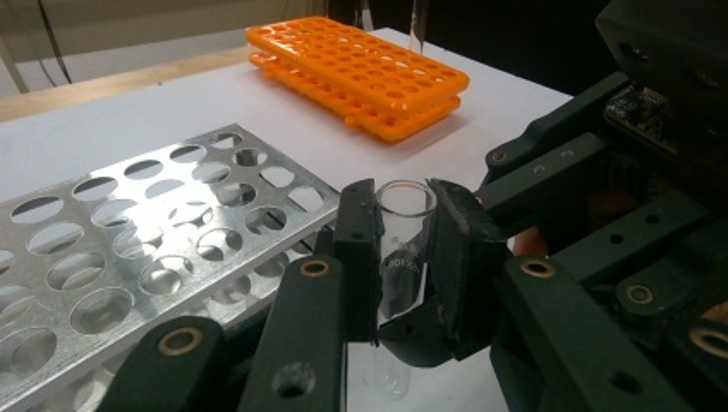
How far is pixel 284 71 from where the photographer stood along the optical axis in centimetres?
42.4

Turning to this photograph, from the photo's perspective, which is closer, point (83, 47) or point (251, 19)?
point (83, 47)

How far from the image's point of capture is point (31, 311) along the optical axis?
0.127m

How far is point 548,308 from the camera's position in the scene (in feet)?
0.204

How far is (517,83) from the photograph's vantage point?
512 millimetres

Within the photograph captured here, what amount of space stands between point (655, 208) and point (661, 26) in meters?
0.050

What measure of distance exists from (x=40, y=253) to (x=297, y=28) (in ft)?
1.293

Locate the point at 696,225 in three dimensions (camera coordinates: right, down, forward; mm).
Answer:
(87, 5, 97)

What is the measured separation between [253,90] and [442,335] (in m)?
0.400

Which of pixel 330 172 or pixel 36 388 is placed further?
pixel 330 172

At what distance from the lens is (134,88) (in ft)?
1.440

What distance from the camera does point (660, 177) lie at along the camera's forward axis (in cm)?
11.2

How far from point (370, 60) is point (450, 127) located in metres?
0.112

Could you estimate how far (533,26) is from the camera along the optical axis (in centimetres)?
95.9

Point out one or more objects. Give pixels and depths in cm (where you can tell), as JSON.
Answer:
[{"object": "silver metal rack", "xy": [146, 249], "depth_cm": 15.1}, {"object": "clear glass test tube", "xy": [404, 249]}]

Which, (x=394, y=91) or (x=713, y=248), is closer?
(x=713, y=248)

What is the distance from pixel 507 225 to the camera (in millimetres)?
136

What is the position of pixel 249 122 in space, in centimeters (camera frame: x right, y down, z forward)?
(-11.4, -8.4, 37.3)
